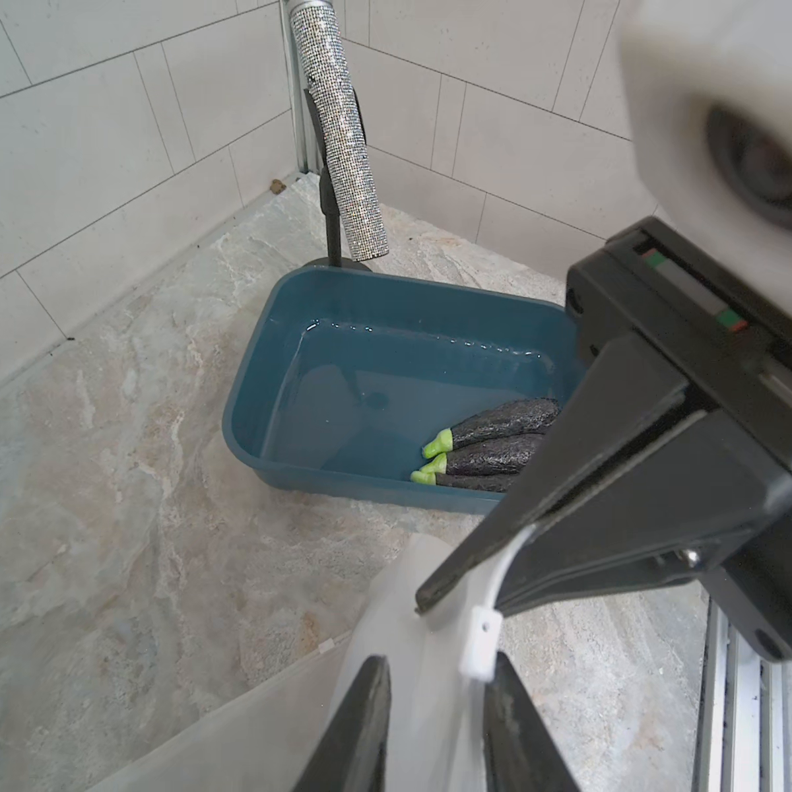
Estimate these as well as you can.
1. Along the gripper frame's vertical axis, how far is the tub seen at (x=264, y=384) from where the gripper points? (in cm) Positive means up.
-8.7
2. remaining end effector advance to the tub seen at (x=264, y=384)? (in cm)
34.7
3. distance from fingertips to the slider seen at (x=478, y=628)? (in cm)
1.3
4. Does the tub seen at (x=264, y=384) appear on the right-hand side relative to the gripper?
no
